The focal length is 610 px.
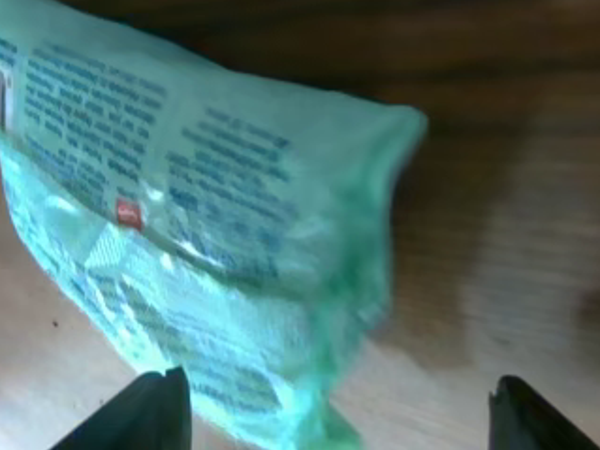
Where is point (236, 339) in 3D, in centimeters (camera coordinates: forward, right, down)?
(10.6, -1.1, 1.9)

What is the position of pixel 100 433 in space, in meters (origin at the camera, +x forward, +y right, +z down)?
(0.076, -0.024, 0.025)

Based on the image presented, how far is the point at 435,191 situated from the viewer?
0.101m

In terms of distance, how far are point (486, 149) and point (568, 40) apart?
0.021m

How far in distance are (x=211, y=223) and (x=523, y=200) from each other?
49 millimetres

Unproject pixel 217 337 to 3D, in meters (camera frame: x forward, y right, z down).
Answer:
(0.108, -0.014, 0.019)

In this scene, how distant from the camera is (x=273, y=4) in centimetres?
10.5

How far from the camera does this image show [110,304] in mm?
125

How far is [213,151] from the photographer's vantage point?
95mm

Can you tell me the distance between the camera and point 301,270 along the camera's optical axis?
0.303 ft

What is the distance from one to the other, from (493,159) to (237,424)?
0.070m

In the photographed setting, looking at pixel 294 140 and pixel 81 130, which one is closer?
pixel 294 140

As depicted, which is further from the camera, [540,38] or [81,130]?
[81,130]

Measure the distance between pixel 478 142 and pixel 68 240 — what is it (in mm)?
83

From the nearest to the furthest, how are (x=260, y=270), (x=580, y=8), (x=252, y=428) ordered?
(x=580, y=8)
(x=260, y=270)
(x=252, y=428)

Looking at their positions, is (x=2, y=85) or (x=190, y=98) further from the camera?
(x=2, y=85)

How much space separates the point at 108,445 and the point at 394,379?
0.074 metres

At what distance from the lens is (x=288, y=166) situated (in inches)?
3.47

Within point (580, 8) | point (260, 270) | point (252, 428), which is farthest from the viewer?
point (252, 428)

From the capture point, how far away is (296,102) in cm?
9.2

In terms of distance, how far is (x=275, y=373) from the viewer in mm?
105

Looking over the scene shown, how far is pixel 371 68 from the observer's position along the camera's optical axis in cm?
9.8

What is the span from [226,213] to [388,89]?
0.107 feet
